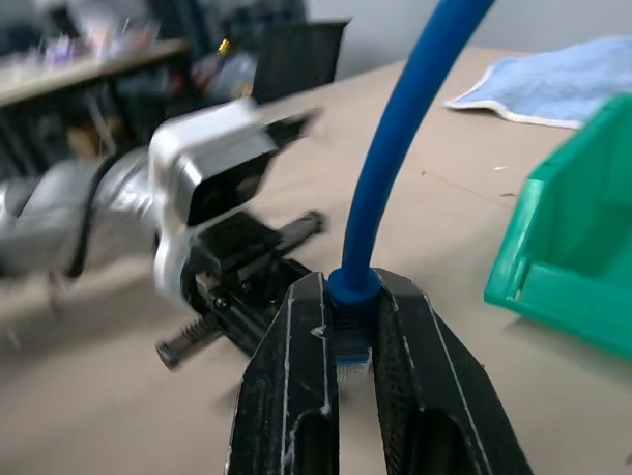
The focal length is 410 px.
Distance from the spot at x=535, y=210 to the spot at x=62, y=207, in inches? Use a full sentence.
The distance of the spot at x=62, y=207 from the spot at x=535, y=210 is about 9.9 inches.
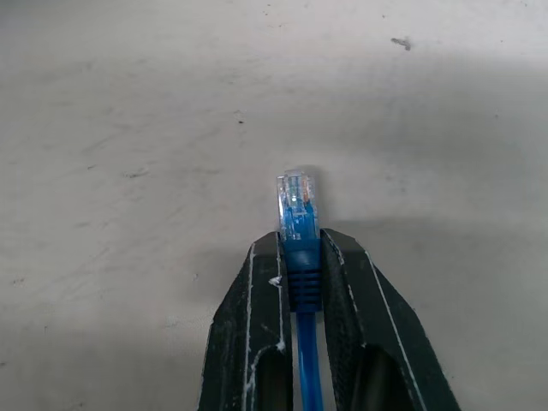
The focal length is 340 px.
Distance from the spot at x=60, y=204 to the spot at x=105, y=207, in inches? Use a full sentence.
The distance of the spot at x=105, y=207 from the spot at x=60, y=204 is about 0.6 inches.
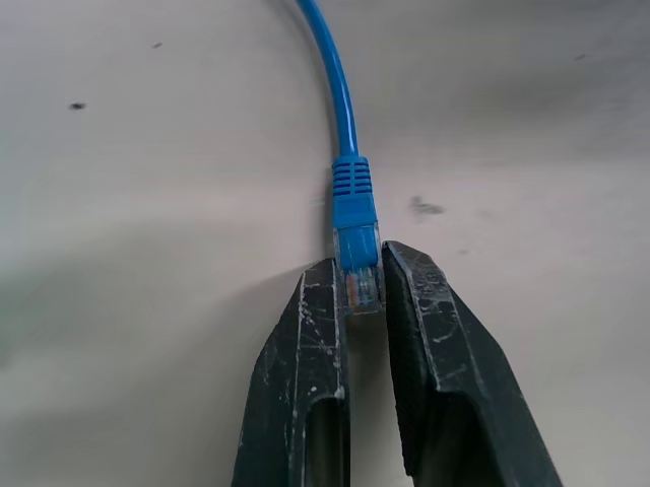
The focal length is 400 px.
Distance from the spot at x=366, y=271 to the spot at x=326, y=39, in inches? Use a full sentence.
The distance of the spot at x=326, y=39 from the spot at x=366, y=271 is about 2.8 inches.
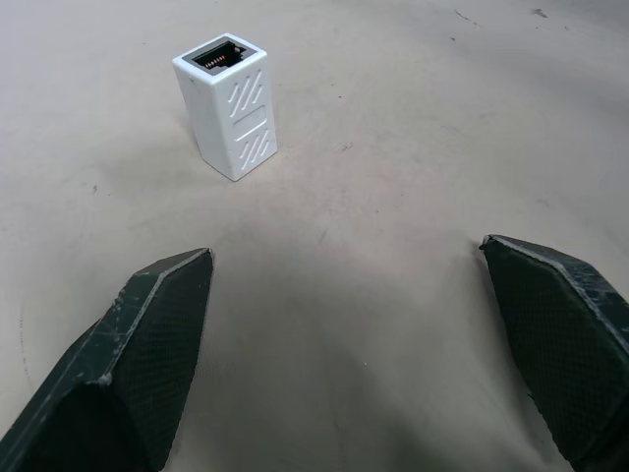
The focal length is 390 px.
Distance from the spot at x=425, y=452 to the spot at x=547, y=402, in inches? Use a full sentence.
The distance of the spot at x=547, y=402 from the spot at x=425, y=452 is about 1.0 inches.
